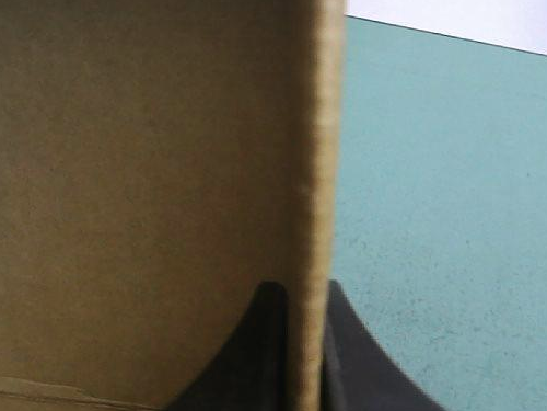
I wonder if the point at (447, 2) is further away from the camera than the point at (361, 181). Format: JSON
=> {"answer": true}
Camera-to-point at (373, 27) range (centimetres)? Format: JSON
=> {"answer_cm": 53.5}
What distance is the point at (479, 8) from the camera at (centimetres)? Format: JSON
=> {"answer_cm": 53.8}
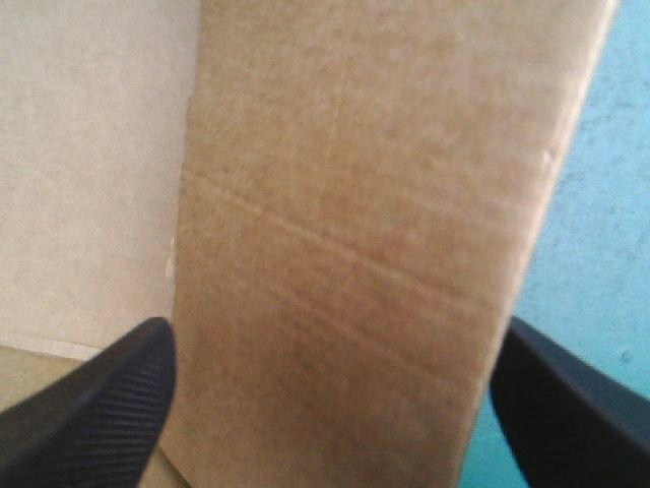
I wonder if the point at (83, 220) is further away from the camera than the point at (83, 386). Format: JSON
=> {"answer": true}
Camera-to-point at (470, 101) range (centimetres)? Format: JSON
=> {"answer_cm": 8.9}
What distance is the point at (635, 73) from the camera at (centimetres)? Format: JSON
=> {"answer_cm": 18.5}
